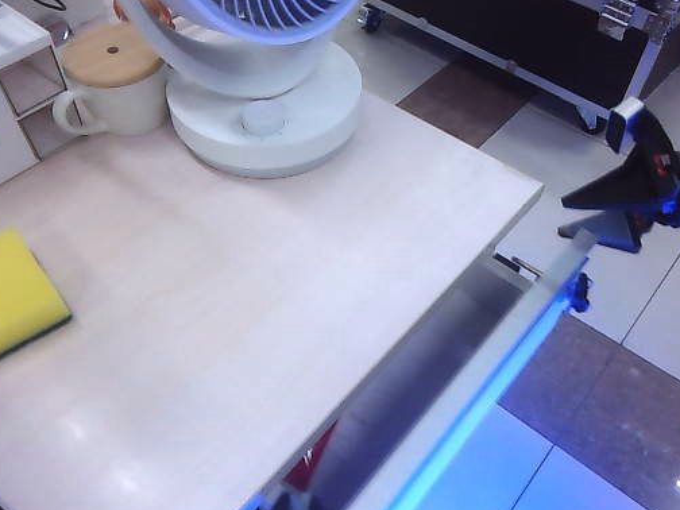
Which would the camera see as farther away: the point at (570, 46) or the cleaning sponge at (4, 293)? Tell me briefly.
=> The point at (570, 46) is farther.
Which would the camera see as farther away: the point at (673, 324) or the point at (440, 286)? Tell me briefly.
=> The point at (673, 324) is farther.
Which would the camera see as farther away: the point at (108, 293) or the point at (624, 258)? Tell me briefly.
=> The point at (624, 258) is farther.
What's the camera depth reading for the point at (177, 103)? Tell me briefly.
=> 63 centimeters, roughly.
